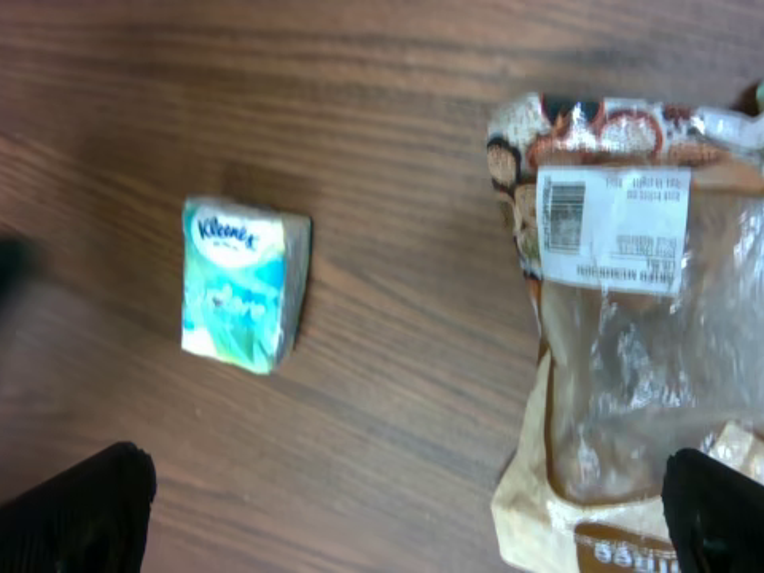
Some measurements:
### How much does the wrist need to advance for the fingertips to be even with the packet located at 249,241?
About 136 millimetres

### Which direction and how far sideways to align the fingertips with the packet located at 249,241?
Left: 74 millimetres

